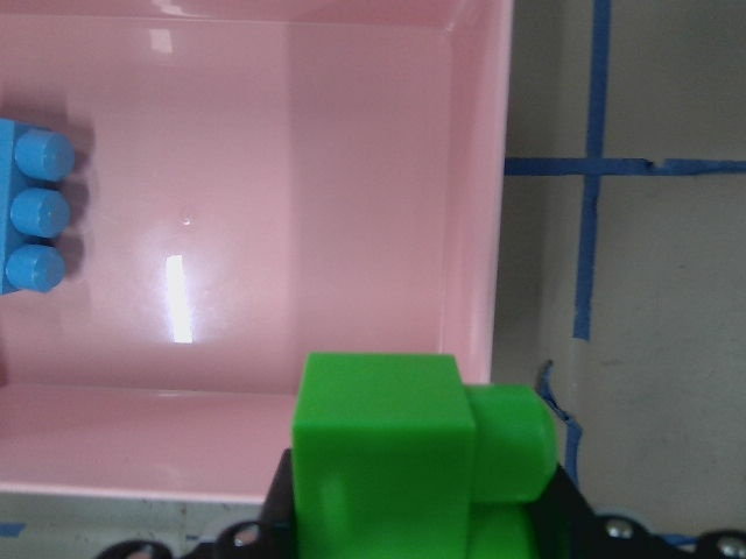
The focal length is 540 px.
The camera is 32.6 cm above the table.
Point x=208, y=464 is 8.2 cm above the table.
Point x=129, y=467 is 8.7 cm above the table.
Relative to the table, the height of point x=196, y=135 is 0.0 cm.
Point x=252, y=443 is 6.1 cm above the table.
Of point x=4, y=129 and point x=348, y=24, point x=4, y=129 is higher.
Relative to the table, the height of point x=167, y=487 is 10.2 cm.
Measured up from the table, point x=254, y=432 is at 4.8 cm.
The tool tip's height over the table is 17.5 cm.
